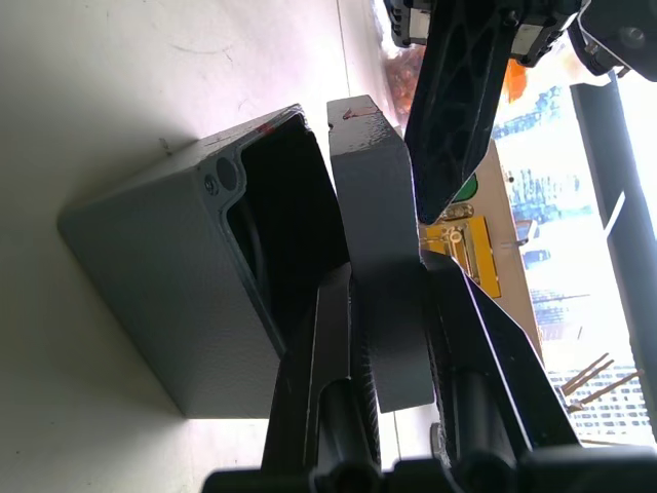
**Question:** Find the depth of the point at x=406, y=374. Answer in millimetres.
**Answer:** 98

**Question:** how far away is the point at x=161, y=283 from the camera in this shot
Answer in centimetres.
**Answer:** 9.6

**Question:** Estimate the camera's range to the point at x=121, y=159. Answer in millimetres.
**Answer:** 116

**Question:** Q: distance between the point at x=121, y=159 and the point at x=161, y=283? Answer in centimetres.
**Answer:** 4.4

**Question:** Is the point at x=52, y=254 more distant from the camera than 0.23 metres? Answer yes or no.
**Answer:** no

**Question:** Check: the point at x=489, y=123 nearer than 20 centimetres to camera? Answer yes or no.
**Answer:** yes

